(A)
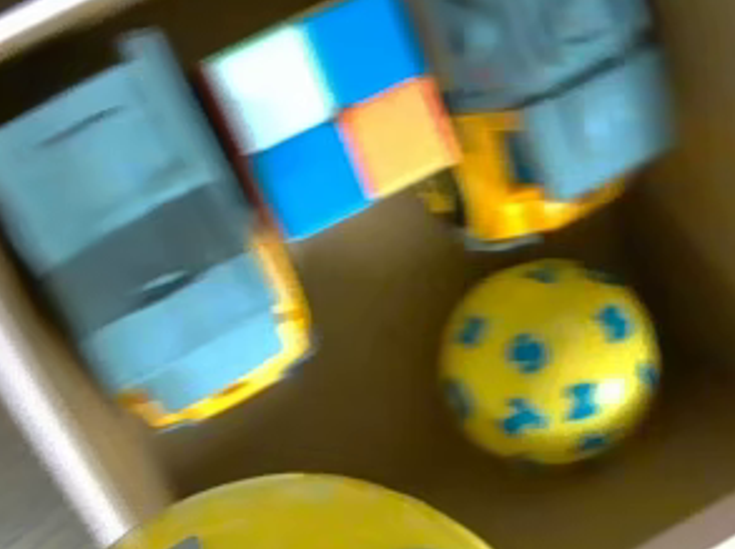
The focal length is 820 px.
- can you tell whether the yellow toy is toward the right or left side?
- Right
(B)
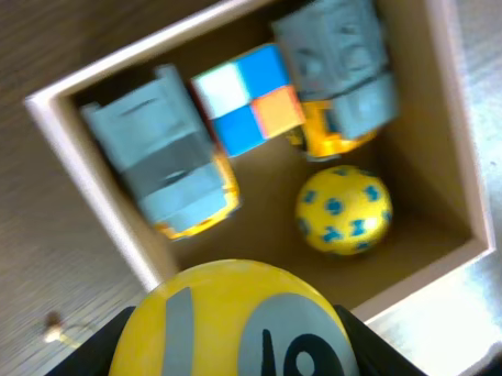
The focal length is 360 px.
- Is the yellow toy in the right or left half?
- Right
